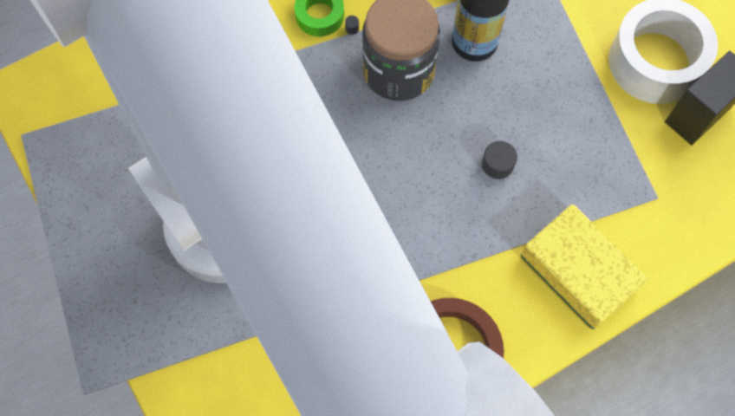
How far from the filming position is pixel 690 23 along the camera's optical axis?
39.37 inches

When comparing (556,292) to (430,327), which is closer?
(430,327)

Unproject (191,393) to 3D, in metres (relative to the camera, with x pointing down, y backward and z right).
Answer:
(0.184, -0.902, -0.175)

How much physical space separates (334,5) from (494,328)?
41.0cm

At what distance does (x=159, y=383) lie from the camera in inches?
35.62

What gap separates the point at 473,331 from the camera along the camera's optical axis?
0.923 metres

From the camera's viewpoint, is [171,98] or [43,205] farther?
[43,205]

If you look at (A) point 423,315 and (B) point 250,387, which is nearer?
(A) point 423,315

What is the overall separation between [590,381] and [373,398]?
149.2 cm

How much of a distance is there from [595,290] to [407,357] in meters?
0.596

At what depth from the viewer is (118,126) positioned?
1000 millimetres

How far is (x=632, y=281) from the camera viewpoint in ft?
2.950

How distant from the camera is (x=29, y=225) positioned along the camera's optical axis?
1852 millimetres

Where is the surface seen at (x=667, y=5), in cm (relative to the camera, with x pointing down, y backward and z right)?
(-22.3, -100.0, 33.1)

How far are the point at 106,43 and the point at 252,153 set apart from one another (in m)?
0.069

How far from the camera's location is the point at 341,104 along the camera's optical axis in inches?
39.73

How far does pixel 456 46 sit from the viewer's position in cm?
102.1
